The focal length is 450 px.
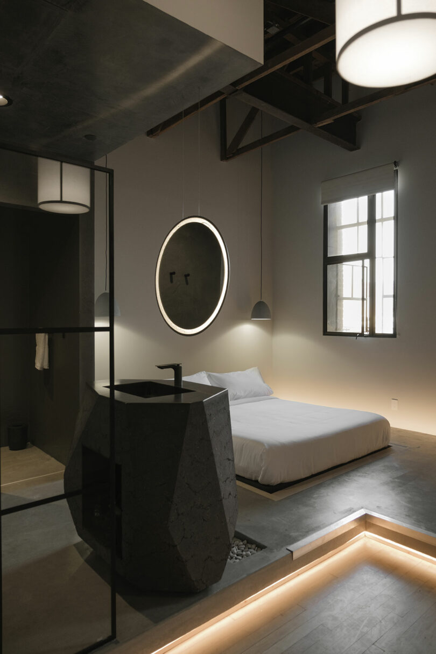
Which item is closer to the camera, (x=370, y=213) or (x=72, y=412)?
(x=72, y=412)

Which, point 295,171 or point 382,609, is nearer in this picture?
point 382,609

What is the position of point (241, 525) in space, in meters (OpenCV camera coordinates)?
(0.14, 1.16, 2.63)

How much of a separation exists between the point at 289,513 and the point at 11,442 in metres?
1.92

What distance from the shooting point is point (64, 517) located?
164 cm

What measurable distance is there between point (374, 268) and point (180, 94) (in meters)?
3.75

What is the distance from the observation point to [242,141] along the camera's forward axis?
5992 mm

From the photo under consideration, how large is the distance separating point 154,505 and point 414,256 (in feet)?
13.4

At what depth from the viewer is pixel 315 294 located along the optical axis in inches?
231

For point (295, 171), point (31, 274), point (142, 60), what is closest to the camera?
point (31, 274)

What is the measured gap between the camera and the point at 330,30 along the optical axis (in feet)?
10.3

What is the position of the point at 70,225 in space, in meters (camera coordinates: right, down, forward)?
(-0.53, -0.36, 1.61)

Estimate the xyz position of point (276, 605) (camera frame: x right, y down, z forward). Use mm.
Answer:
(277, 1308, 2113)

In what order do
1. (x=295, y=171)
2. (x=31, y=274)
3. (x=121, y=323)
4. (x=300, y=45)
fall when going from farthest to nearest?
(x=295, y=171) > (x=121, y=323) > (x=300, y=45) > (x=31, y=274)

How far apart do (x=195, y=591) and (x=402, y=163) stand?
469 cm

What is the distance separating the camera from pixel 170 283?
3.14m

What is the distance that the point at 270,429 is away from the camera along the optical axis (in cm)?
357

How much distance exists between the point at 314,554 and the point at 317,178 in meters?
4.69

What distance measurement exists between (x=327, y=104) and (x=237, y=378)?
3.13m

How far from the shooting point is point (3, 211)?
1444 millimetres

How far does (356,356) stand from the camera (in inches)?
213

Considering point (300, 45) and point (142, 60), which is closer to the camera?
point (142, 60)

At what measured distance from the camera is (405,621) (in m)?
1.99
